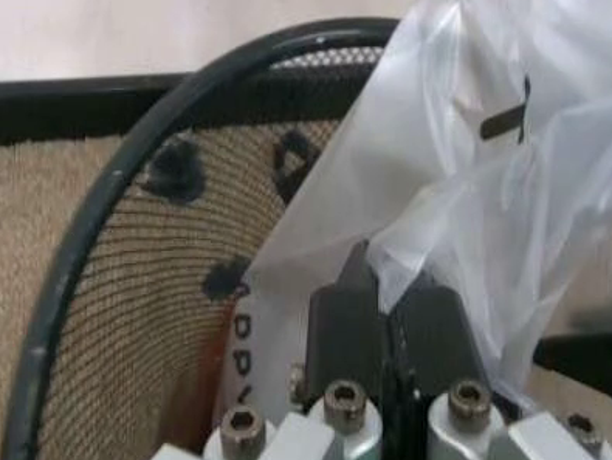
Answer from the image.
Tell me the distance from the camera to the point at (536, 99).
151 millimetres
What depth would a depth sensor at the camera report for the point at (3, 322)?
385 millimetres
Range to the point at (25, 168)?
437 millimetres
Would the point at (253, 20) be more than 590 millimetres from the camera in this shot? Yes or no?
no
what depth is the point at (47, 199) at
430 millimetres
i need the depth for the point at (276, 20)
432 millimetres
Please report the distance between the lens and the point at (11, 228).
415 millimetres
